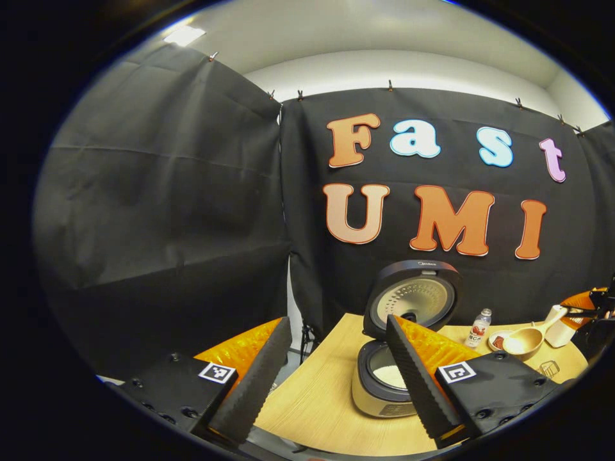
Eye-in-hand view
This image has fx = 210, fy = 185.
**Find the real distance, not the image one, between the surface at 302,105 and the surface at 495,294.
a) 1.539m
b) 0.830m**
a

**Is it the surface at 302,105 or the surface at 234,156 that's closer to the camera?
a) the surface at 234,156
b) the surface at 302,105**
a

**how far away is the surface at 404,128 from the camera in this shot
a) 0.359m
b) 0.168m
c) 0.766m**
c

